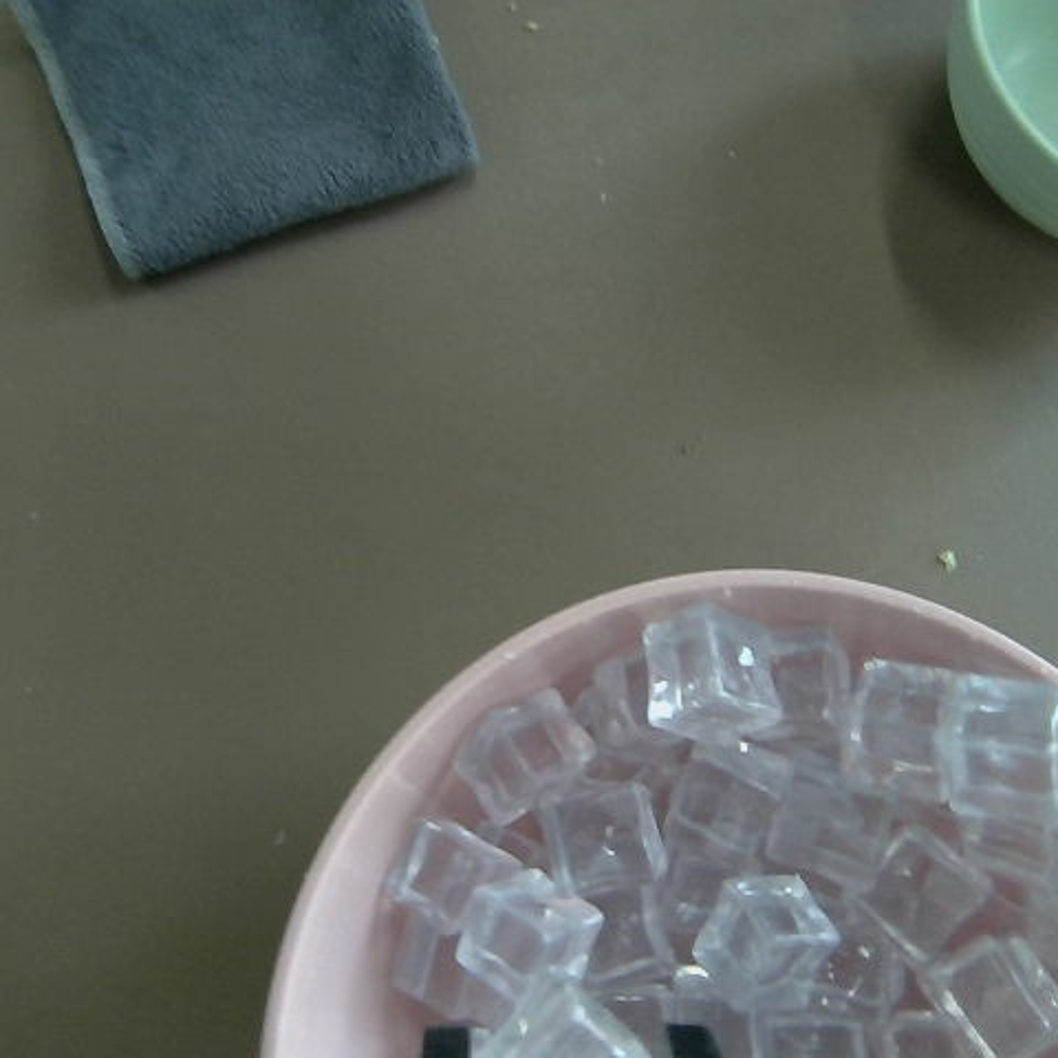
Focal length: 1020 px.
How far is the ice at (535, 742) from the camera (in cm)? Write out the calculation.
Real span ≈ 2.9 cm
Opposite edges: (472, 787), (572, 717)
Span in the image = √((572 - 472)² + (787 - 717)²) = 122 px
Depth = focal length · real span / span in the image = 1020 · 2.9 / 122 = 24.2 cm
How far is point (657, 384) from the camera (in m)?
0.325
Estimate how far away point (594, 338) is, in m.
0.329
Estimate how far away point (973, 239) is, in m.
0.336
